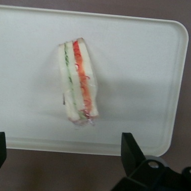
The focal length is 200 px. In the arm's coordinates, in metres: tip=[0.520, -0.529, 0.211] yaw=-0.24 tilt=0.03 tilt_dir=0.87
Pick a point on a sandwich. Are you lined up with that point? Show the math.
Sandwich: pixel (79, 83)
Where the gripper would land: (70, 94)
Offset right in the picture ≈ 0.014 m
Offset up in the picture ≈ 0.016 m
Picture right, in the arm's axes = (cos(yaw), sin(yaw)) = (cos(-0.24), sin(-0.24)) = (0.971, -0.238)
Picture up, in the arm's axes = (-sin(yaw), cos(yaw)) = (0.238, 0.971)
Move = offset right · picture right + offset up · picture up = 0.014 · (0.971, -0.238) + 0.016 · (0.238, 0.971) = (0.017, 0.012) m
Goal = tip + move = (0.520, -0.529) + (0.017, 0.012) = (0.537, -0.517) m
Distance to move = √(0.017² + 0.012²) = 0.021 m
Lined up (within 0.02 m)? 0.021 ≥ 0.02, so no
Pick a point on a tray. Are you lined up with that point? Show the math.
Tray: pixel (8, 50)
Where the gripper would land: (70, 94)
Offset right in the picture ≈ -0.115 m
Offset up in the picture ≈ 0.066 m
Picture right, in the arm's axes = (cos(yaw), sin(yaw)) = (cos(-0.24), sin(-0.24)) = (0.971, -0.238)
Picture up, in the arm's axes = (-sin(yaw), cos(yaw)) = (0.238, 0.971)
Move = offset right · picture right + offset up · picture up = -0.115 · (0.971, -0.238) + 0.066 · (0.238, 0.971) = (-0.096, 0.091) m
Goal = tip + move = (0.520, -0.529) + (-0.096, 0.091) = (0.424, -0.438) m
Distance to move = √((-0.096)² + 0.091²) = 0.132 m
Lined up (within 0.02 m)? 0.132 ≥ 0.02, so no
